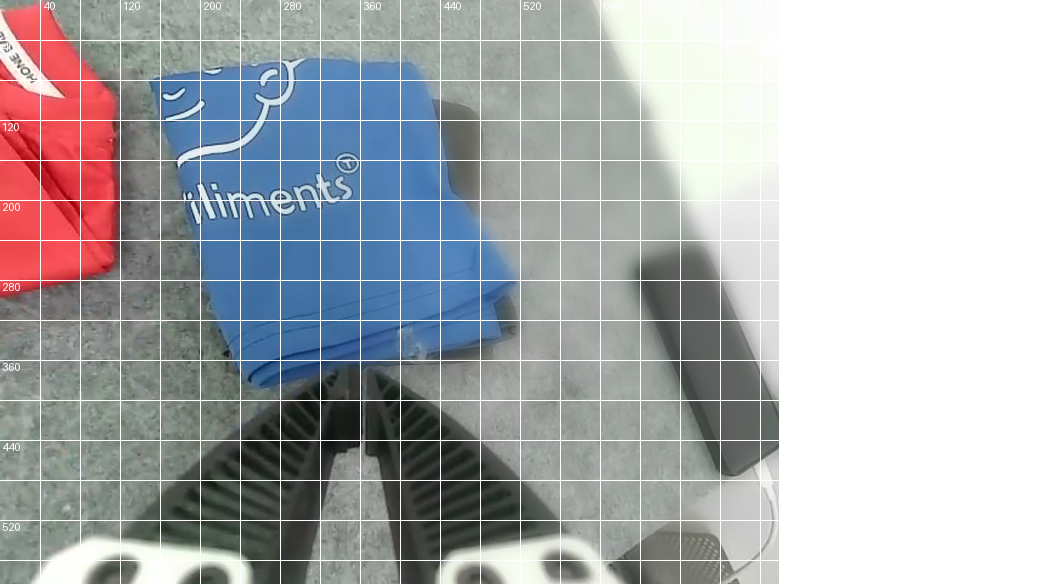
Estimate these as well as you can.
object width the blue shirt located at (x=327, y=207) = 14 centimetres
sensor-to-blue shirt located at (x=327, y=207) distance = 28 centimetres
